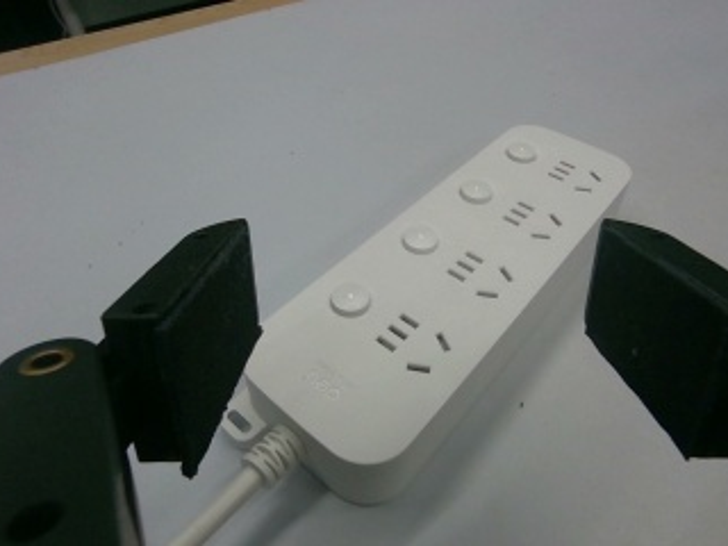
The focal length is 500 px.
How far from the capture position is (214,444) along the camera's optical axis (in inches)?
7.04

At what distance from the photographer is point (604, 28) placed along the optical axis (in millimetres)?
445

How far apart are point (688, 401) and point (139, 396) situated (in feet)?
0.29

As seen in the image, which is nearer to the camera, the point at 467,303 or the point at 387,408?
the point at 387,408

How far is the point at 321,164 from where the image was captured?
0.30 m

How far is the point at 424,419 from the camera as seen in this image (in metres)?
0.15

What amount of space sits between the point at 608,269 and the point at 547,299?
4.14 inches

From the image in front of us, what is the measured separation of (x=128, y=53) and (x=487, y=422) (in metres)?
0.41

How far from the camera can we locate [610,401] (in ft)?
0.60

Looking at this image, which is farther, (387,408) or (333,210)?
(333,210)

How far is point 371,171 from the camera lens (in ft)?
0.95

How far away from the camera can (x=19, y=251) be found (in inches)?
9.90

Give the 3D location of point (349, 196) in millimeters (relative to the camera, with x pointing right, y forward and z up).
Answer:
(-8, 275, 42)

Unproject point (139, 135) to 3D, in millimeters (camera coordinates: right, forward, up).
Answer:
(-145, 326, 89)

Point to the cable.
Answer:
[230,501]

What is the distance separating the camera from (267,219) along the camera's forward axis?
0.26 m

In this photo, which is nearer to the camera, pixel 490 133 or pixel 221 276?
pixel 221 276

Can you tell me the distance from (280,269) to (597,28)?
399mm
